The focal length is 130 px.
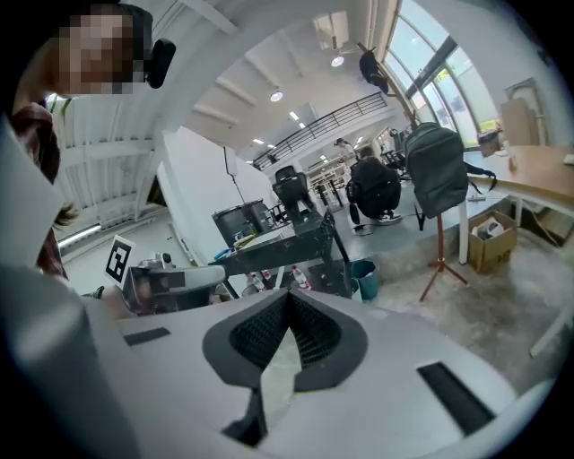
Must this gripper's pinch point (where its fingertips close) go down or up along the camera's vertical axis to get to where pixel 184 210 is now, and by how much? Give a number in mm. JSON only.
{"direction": "up", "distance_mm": 215}

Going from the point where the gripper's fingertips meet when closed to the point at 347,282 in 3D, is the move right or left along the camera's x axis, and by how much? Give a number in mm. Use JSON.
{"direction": "right", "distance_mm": 410}

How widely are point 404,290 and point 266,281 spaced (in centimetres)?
131.3

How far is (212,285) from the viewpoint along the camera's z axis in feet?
0.489

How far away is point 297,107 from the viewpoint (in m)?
5.060

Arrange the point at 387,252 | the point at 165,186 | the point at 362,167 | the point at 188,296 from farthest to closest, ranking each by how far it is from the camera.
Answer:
the point at 165,186 > the point at 362,167 > the point at 387,252 > the point at 188,296

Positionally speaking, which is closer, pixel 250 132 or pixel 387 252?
pixel 387 252

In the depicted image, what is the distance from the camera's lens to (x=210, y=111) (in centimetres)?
392.0

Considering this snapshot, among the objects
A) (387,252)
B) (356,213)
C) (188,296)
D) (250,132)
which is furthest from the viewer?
(250,132)

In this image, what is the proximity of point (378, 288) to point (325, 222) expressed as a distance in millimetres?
855

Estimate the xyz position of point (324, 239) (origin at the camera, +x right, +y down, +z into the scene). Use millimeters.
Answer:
(160, 75, 612)

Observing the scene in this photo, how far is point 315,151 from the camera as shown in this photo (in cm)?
570.1

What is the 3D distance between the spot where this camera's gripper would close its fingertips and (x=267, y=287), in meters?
1.342

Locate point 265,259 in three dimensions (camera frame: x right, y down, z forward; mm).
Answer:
(-144, 212, 777)

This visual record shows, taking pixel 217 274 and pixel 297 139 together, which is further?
pixel 297 139

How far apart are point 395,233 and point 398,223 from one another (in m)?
0.212

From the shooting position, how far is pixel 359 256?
3.745ft

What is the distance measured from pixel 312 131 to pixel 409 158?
633.9cm

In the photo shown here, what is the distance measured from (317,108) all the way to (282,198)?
5957 millimetres

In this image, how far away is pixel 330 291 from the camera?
0.844 m

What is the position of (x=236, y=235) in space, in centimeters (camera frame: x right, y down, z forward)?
(-55.2, 12.1, 135.1)

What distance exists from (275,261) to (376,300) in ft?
3.066

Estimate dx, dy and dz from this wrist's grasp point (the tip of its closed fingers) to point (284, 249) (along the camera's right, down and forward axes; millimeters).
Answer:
(-18, 84, 597)

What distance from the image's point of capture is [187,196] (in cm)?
139.1

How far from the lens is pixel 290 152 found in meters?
6.017

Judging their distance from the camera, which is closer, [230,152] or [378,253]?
[378,253]

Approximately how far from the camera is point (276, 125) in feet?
18.668
